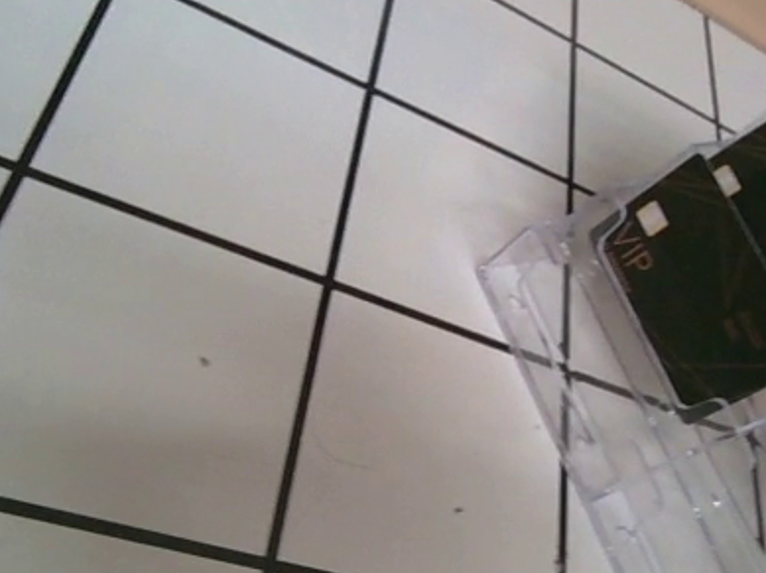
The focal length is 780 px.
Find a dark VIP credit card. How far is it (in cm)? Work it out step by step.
Location: (707, 302)
Edge pixels: (648, 191), (752, 393)
Size in the image = sqrt((752 - 648)**2 + (393 - 191)**2) = 227 px
Actual size ~ 8.4 cm
Depth = focal length * actual size / size in the image = 780 * 8.4 / 227 = 28.9 cm
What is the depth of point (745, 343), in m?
0.275
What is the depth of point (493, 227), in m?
0.321
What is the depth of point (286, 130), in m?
0.289
